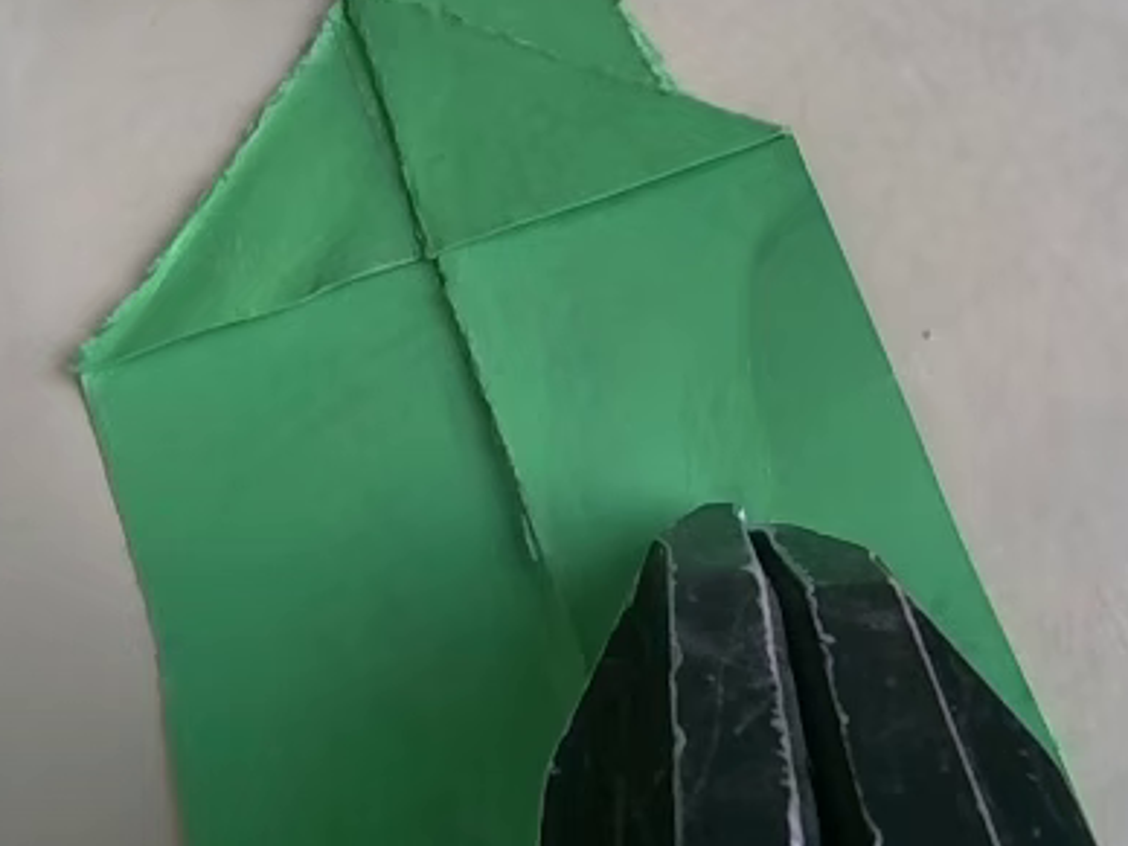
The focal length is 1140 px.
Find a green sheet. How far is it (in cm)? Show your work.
Pixel: (507, 303)
Endpoints: (134, 558), (841, 258)
Apparent size = √((841 - 134)² + (558 - 258)²) = 768 px
True size ≈ 7.6 cm
Depth = focal length × true size / apparent size = 1140 × 7.6 / 768 = 11.3 cm
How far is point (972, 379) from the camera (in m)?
0.112
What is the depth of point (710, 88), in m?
0.127
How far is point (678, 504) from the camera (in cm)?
10.8
